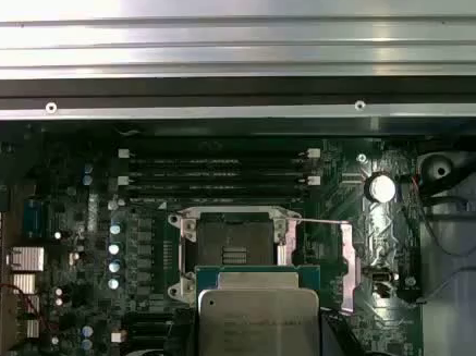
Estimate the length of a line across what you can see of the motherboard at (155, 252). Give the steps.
Real span ≈ 30.2 cm
Endpoints: (13, 252), (418, 252)
Span in the image = 418 - 13 = 405 px
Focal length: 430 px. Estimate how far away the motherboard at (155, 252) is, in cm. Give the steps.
Distance = focal length * real span / span in the image = 430 * 30.2 / 405 = 32.1 cm
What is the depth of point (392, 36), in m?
0.362
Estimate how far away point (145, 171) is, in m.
0.338
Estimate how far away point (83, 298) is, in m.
0.330
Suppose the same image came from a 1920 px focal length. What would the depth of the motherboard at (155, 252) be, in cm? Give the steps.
Distance = focal length * real span / span in the image = 1920 * 30.2 / 405 = 143.2 cm
